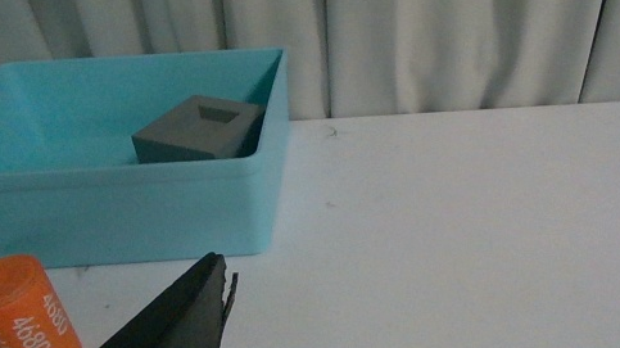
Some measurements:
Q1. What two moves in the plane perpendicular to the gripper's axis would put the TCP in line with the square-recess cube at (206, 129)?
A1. left by 6.3 inches; down by 6.0 inches

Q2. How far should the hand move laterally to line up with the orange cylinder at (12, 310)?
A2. left by 8.8 inches

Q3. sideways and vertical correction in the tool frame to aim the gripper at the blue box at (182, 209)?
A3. left by 6.2 inches; down by 7.1 inches

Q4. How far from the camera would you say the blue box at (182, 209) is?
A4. 16.0 inches

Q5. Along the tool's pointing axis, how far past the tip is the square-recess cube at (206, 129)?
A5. 13.1 inches

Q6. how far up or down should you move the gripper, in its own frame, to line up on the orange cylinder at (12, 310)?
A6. down by 6.6 inches

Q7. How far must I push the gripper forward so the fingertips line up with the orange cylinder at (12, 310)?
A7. 5.3 inches

